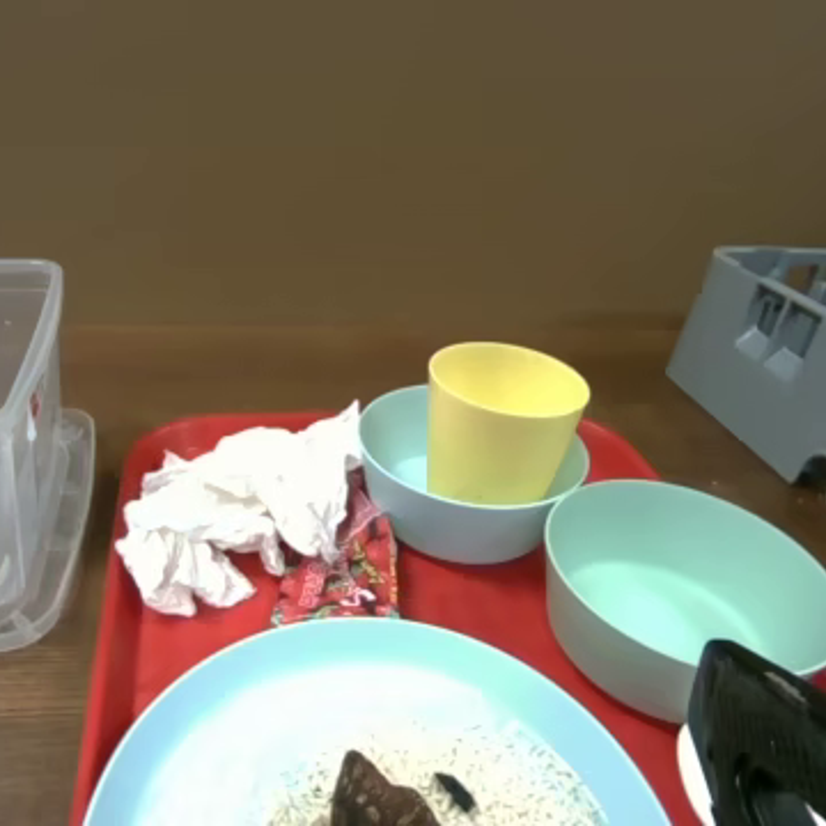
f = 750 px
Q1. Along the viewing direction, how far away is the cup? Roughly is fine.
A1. 34 cm or so.

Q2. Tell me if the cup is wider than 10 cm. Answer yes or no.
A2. no

